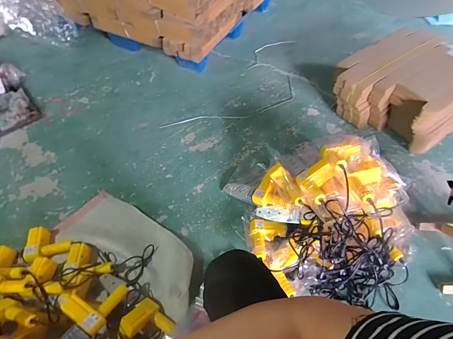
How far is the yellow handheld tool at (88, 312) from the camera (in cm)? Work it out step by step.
Opposite edges: (57, 301), (128, 291)
Actual size parallel to the image plane ≈ 20.5 cm
Size in the image = √((128 − 57)² + (301 − 291)²) = 72 px
Focal length ≈ 290 px
Distance from the camera = focal length × actual size ÷ size in the image = 290 × 20.5 ÷ 72 = 82.6 cm
